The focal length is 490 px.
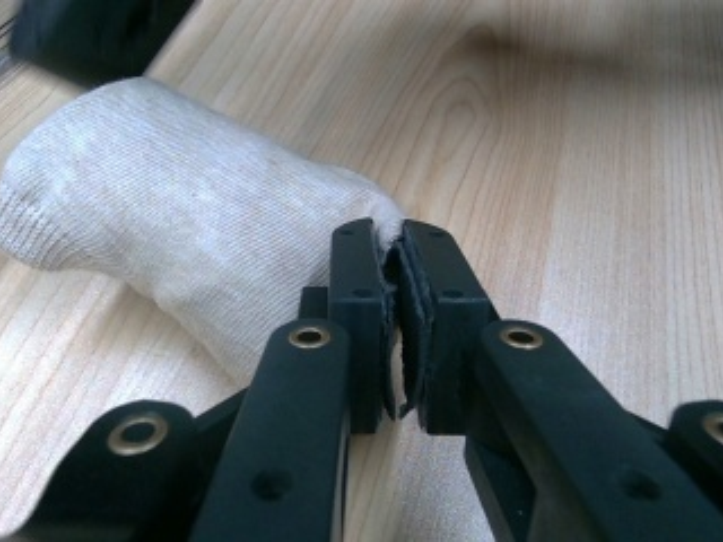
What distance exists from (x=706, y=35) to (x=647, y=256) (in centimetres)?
12.4

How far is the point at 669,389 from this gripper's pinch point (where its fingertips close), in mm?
70

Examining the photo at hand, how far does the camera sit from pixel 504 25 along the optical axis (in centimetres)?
19.8

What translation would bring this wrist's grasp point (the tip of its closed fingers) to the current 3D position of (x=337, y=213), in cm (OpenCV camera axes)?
(-1.3, -1.4, -1.2)

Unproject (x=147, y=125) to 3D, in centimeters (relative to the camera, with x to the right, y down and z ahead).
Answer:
(-4.2, -2.9, 9.6)

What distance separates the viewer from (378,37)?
19.2 cm

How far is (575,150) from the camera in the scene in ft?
0.53

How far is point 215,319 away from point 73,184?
3.6 cm

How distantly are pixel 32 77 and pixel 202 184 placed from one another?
131mm

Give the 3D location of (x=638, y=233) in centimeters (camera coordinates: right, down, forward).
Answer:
(8.0, -1.1, 14.2)

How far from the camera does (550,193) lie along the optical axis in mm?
149

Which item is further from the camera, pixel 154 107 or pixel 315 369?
pixel 154 107

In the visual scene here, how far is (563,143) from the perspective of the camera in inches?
6.36

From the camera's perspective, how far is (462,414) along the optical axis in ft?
0.27

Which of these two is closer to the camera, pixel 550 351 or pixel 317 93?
pixel 550 351

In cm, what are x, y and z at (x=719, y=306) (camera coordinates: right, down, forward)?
(9.4, 0.9, 12.9)

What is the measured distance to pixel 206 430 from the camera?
0.06 metres

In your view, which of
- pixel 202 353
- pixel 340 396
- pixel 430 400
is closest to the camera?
pixel 340 396

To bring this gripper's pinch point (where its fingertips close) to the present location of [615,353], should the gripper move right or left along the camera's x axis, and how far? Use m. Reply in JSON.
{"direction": "right", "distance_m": 0.055}

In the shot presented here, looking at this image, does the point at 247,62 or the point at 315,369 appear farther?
the point at 247,62

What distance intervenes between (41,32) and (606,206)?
152 millimetres

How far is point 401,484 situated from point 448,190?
0.09 metres

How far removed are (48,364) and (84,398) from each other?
14mm

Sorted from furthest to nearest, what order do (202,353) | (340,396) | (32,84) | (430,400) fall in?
1. (32,84)
2. (202,353)
3. (430,400)
4. (340,396)

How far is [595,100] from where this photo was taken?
17.4 centimetres

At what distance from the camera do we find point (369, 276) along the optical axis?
82 millimetres

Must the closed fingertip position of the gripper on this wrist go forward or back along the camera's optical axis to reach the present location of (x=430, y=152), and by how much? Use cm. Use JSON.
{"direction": "forward", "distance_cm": 4.6}
